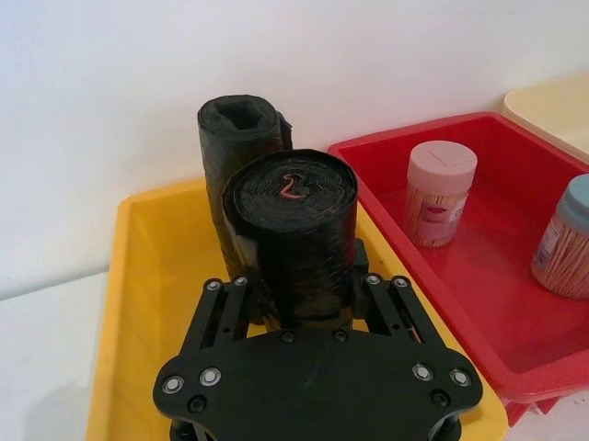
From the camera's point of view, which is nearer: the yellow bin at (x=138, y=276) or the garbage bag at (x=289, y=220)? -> The garbage bag is nearer.
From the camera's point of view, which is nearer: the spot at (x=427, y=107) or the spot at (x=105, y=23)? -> The spot at (x=105, y=23) is nearer.
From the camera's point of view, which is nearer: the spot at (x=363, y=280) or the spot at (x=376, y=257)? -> The spot at (x=363, y=280) is nearer.
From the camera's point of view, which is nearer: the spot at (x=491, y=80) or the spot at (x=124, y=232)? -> The spot at (x=124, y=232) is nearer.
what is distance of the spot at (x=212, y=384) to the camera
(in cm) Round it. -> About 11 cm.
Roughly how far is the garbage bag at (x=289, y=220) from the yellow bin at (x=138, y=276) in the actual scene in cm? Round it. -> My estimate is 18 cm.
